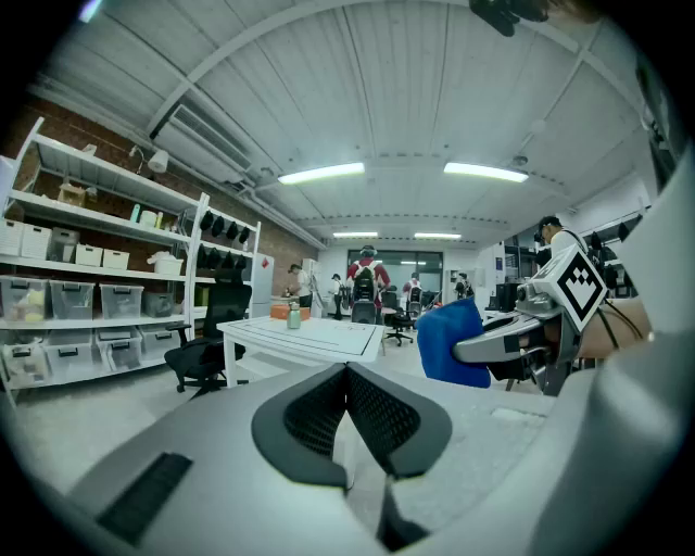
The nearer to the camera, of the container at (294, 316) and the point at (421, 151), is the container at (294, 316).
